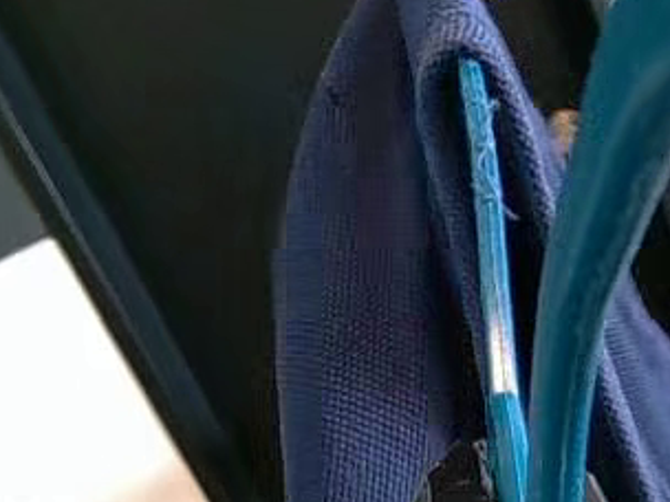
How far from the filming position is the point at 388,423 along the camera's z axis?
0.384 ft

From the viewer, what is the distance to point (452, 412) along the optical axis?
0.389 ft

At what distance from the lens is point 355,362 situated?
122mm

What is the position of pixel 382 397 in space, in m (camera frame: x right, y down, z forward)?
(0.006, 0.020, 0.119)

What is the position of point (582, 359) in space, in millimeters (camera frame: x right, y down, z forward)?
(18, 8, 62)

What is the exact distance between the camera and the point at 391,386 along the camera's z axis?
0.391 ft

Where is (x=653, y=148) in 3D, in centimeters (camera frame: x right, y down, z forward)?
(2.2, -0.7, 6.1)

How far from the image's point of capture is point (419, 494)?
81 mm

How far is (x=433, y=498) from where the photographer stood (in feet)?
0.266

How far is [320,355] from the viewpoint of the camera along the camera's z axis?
0.123m

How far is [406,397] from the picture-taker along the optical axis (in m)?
0.118

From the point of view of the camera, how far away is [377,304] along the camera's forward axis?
130mm
